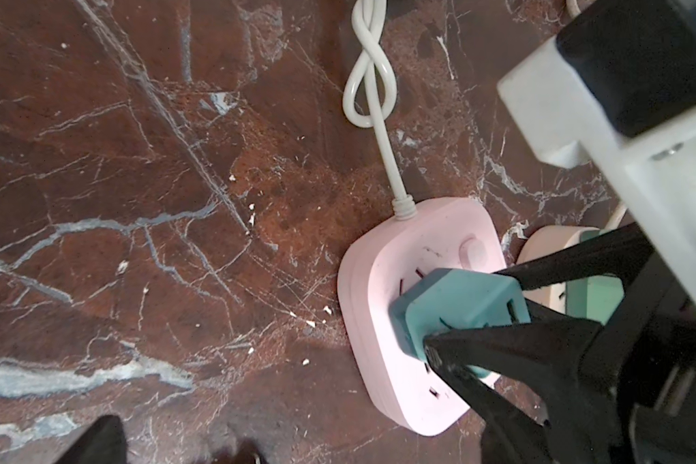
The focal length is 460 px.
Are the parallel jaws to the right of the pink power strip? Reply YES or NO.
NO
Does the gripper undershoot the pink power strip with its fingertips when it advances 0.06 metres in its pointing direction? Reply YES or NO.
YES
